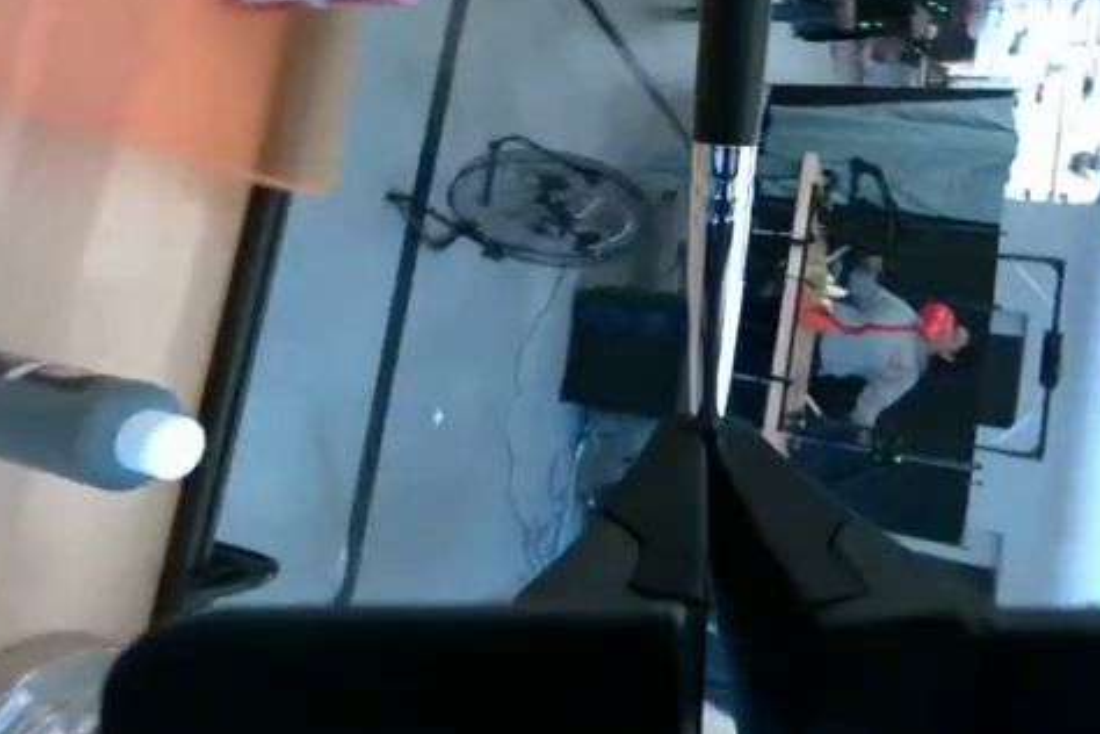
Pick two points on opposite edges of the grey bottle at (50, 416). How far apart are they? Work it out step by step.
Actual span ≈ 4.7 cm
Opposite edges: (39, 469), (61, 365)
Span in pixels = √((61 − 39)² + (469 − 365)²) = 106 px
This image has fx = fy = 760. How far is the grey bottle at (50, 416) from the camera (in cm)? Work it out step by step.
Depth = focal length × actual span / span in pixels = 760 × 4.7 / 106 = 33.7 cm
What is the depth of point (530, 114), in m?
2.564
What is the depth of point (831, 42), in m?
3.630
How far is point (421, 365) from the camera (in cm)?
215.1
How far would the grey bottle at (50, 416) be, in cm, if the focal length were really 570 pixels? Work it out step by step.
Depth = focal length × actual span / span in pixels = 570 × 4.7 / 106 = 25.3 cm
